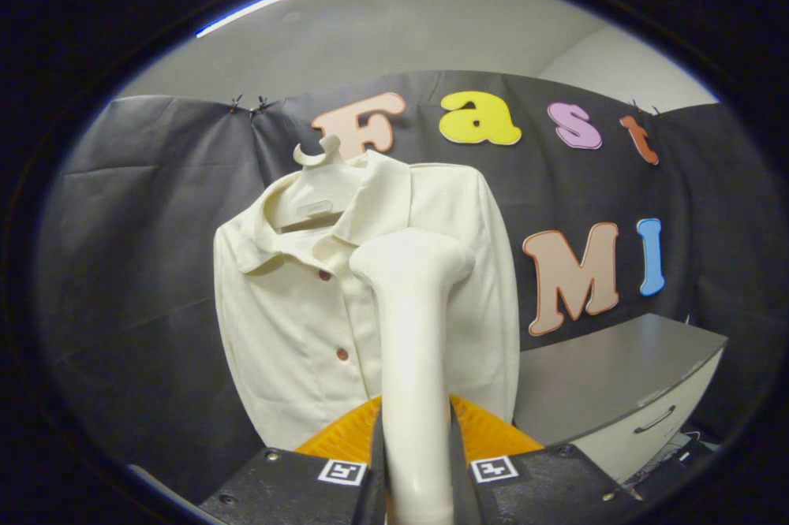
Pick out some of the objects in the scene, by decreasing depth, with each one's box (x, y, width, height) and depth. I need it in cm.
colorful letter cutout: [522, 222, 97, 114]; 63.9 cm
colorful letter cutout: [548, 102, 54, 47]; 56.8 cm
colorful letter cutout: [439, 91, 83, 54]; 56.5 cm
colorful letter cutout: [312, 92, 94, 67]; 56.4 cm
white clothes hanger: [266, 134, 96, 96]; 28.4 cm
cream button shirt: [214, 151, 305, 298]; 27.6 cm

